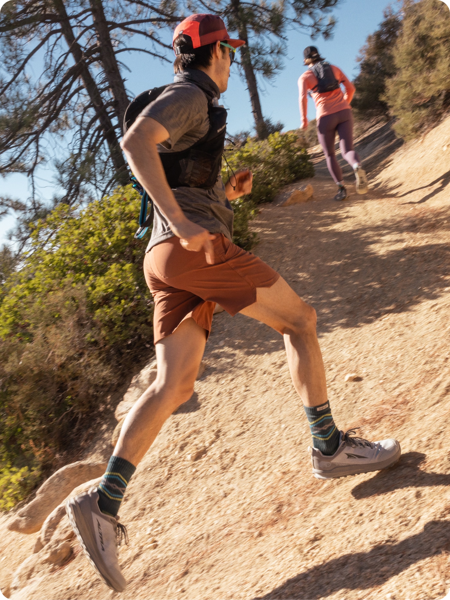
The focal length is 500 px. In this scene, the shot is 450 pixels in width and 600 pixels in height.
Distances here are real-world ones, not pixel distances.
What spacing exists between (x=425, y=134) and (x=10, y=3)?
21.3ft

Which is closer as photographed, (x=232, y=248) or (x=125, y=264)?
(x=232, y=248)

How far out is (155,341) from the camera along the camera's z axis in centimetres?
203

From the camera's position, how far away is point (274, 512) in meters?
2.34

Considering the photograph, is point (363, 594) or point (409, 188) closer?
point (363, 594)

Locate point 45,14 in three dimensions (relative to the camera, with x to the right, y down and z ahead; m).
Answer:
(-2.72, -4.31, 7.59)

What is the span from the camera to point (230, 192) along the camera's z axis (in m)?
2.40

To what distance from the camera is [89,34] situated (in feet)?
27.4

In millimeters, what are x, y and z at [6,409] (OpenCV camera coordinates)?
(-1827, 913, 4199)

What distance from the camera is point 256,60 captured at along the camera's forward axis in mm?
8867

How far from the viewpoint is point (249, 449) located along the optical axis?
306 centimetres

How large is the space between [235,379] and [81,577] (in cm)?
183

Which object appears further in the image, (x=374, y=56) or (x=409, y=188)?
(x=374, y=56)

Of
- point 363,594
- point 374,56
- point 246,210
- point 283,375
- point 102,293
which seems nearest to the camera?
point 363,594

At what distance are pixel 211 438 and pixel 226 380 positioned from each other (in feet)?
2.29

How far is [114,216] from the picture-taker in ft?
17.1

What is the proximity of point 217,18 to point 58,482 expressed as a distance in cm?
303

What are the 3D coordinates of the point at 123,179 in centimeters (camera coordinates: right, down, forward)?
(-155, -184, 766)

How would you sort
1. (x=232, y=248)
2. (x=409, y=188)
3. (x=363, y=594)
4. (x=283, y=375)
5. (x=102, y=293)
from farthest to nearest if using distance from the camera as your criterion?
1. (x=409, y=188)
2. (x=102, y=293)
3. (x=283, y=375)
4. (x=232, y=248)
5. (x=363, y=594)

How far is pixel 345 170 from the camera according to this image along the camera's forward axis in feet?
36.7

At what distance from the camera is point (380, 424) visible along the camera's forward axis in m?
2.69

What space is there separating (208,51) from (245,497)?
2.09 m

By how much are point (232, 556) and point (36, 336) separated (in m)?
2.98
